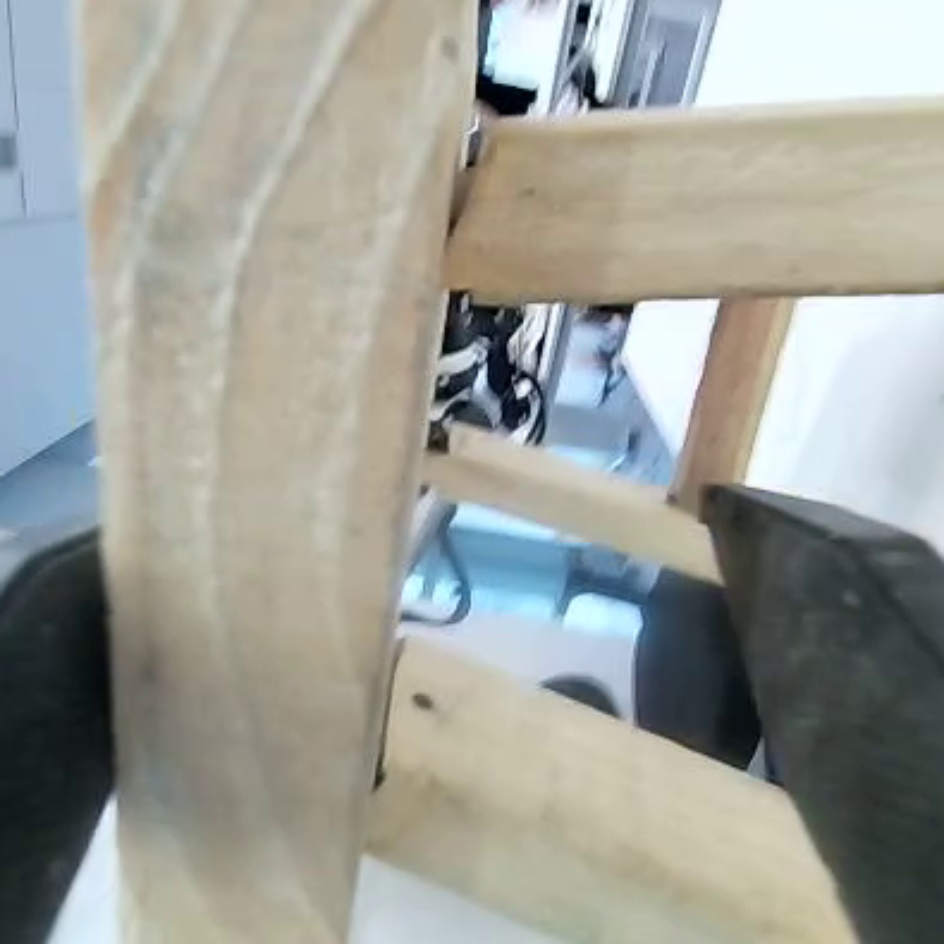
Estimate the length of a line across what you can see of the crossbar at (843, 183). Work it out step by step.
True span ≈ 2.0 cm
Edges: (843, 105), (844, 291)
Span in the image = √((844 - 843)² + (291 - 105)²) = 186 px
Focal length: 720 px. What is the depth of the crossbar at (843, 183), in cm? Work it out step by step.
Depth = focal length · true span / span in the image = 720 · 2.0 / 186 = 7.7 cm
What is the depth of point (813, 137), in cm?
7.9
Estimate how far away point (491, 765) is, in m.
0.112
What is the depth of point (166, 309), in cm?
6.7
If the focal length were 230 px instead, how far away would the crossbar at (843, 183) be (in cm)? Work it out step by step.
Depth = focal length · true span / span in the image = 230 · 2.0 / 186 = 2.5 cm
